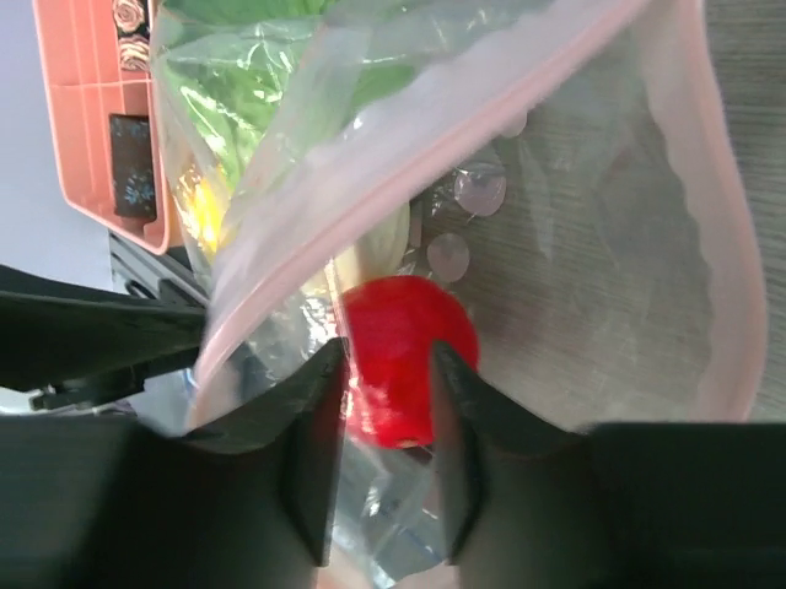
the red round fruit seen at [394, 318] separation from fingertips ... 5 cm
